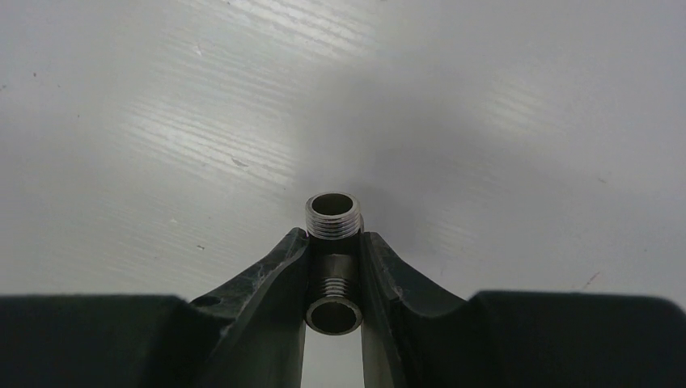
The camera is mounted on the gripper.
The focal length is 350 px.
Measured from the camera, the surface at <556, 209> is 201 mm away.
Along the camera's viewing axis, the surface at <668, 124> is 189 mm out.
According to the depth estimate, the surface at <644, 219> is 206 mm from the camera.
